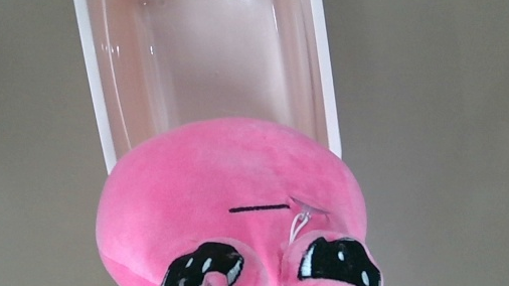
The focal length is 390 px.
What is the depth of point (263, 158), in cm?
22.5
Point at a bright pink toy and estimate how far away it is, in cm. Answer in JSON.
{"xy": [220, 203], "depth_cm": 21.3}
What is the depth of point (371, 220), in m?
0.55
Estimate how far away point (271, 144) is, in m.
0.23
